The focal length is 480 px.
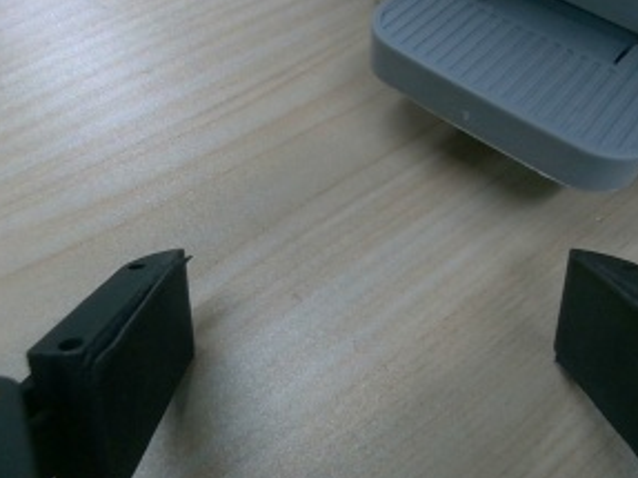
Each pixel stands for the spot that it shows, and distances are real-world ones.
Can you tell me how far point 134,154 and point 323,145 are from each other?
0.052 metres

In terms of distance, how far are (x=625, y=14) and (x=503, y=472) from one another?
0.339 feet

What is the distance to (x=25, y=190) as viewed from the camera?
12.8cm

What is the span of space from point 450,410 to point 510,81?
0.070 metres

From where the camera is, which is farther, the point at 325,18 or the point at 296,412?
the point at 325,18

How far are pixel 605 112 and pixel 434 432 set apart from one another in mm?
74

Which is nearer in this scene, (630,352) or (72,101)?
(630,352)

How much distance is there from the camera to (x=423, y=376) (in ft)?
0.332

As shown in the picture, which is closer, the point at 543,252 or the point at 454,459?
the point at 454,459

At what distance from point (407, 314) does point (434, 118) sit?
6.1 centimetres

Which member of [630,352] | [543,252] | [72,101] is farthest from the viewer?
[72,101]

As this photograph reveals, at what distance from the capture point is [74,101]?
144mm

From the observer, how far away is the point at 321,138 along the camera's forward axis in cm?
13.4

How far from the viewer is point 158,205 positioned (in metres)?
0.125

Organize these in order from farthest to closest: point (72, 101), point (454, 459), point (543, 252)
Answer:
point (72, 101) > point (543, 252) > point (454, 459)

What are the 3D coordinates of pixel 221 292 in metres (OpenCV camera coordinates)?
(-0.022, 0.012, 0.112)

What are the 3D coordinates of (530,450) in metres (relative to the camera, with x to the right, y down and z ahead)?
(0.042, 0.042, 0.093)

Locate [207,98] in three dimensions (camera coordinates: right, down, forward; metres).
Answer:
(-0.033, -0.041, 0.143)

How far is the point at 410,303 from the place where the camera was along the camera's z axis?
11.0 centimetres

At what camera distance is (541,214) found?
120mm

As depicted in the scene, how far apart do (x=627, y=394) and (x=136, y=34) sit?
164 millimetres

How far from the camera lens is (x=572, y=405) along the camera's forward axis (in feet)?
0.319

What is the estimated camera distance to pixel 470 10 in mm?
114
